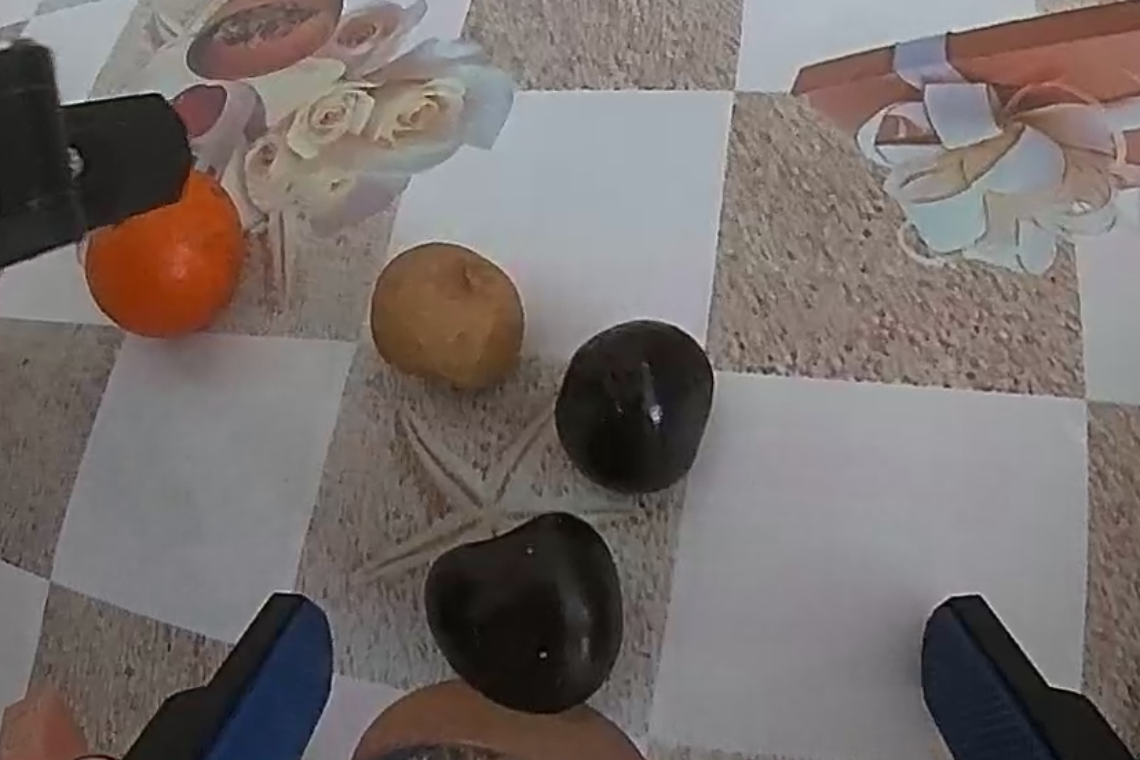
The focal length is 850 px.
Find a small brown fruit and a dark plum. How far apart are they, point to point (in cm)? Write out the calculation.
Small brown fruit: pixel (446, 314), depth ≈ 13.5 cm
Dark plum: pixel (525, 610), depth ≈ 11.2 cm
Offset across the image ≈ 4.5 cm
Depth offset = 13.5 - 11.2 = 2.3 cm
Straight-line distance = √(offset across the image² + depth offset²) = √(4.5² + 2.3²) = 5.1 cm
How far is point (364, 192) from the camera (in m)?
0.176
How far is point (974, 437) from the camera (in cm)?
13.1
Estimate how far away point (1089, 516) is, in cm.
12.2
